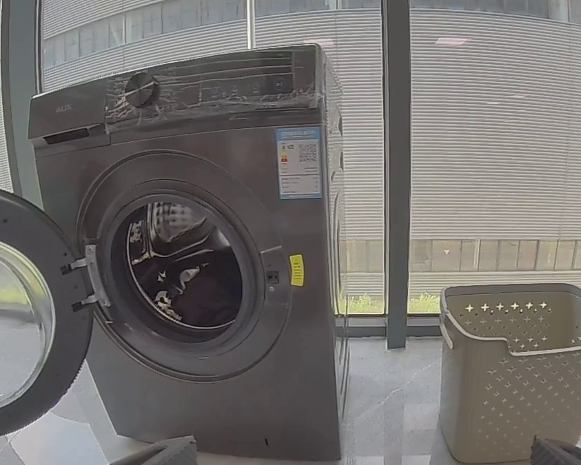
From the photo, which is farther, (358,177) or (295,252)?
(358,177)

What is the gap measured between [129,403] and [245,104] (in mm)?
713

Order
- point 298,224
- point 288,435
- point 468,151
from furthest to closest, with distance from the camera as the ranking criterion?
1. point 468,151
2. point 288,435
3. point 298,224

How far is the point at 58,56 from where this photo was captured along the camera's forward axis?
1.30 meters

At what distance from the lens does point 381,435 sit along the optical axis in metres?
0.78

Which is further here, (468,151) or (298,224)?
(468,151)

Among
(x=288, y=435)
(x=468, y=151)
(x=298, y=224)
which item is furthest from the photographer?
(x=468, y=151)

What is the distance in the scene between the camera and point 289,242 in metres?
0.59

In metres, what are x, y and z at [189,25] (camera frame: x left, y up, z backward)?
(0.369, 0.719, -1.165)

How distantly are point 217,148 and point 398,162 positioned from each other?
609 mm

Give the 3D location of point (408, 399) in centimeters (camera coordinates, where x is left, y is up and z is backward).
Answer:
(-31.5, -46.3, -88.5)

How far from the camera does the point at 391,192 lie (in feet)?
3.37

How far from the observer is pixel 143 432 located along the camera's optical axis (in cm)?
79.7

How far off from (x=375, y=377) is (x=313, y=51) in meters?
0.90

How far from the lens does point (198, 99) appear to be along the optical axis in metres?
0.55

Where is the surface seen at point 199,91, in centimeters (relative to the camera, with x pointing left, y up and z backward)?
(14.6, 22.0, -55.1)

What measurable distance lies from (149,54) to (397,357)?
1368mm

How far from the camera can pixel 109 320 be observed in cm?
72.3

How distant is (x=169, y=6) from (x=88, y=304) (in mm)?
1055

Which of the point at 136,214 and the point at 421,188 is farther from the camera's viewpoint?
the point at 421,188

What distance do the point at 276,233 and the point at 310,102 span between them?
0.21 meters

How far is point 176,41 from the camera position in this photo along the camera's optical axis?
1188mm

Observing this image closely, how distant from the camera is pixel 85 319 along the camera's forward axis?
66.6 centimetres
